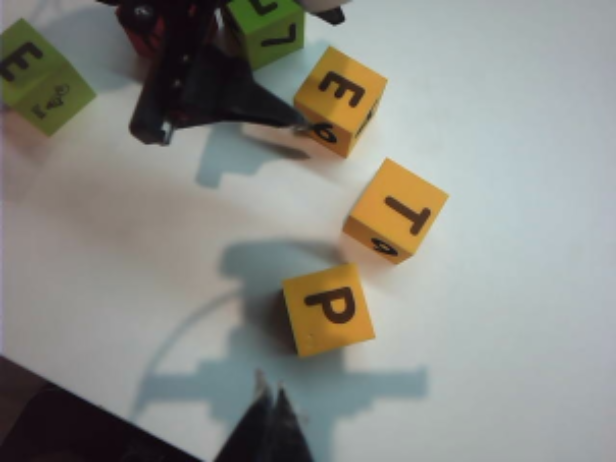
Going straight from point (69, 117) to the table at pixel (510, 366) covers 39.1 centimetres.
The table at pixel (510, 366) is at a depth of 32.6 centimetres.
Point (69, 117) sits 35.0 centimetres from the camera.
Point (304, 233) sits 34.1 centimetres from the camera.
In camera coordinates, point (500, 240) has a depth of 34.7 centimetres.
